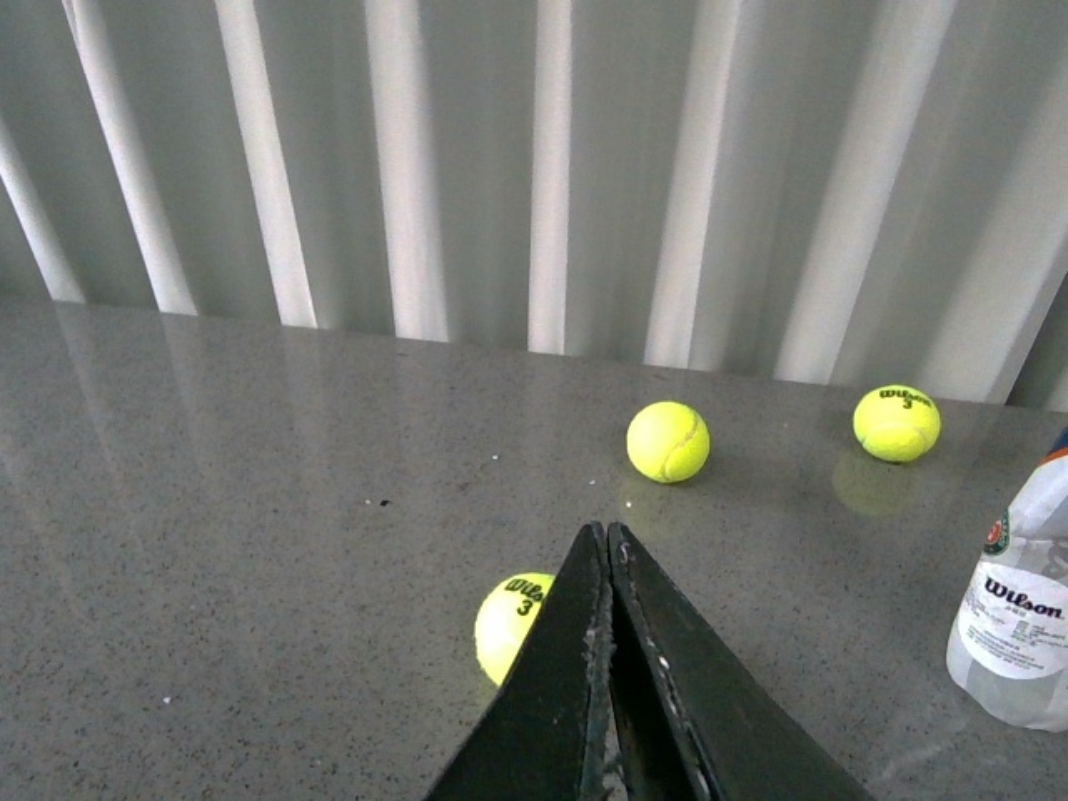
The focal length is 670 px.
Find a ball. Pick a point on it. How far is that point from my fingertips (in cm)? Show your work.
Where the fingertips would meet: pixel (591, 550), depth ≈ 10.2 cm
Ball: pixel (670, 443), depth ≈ 52.8 cm
Forward = object depth − fingertip depth = 52.8 − 10.2 = 42.6 cm
Right of the fingertips ≈ 9.9 cm
Down from the fingertips ≈ 0.4 cm
Total distance = √(forward² + right² + down²) = √(42.6² + 9.9² + 0.4²) = 43.7 cm
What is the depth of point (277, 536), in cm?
48.7
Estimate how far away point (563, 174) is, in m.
0.647
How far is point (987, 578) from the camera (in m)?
0.357
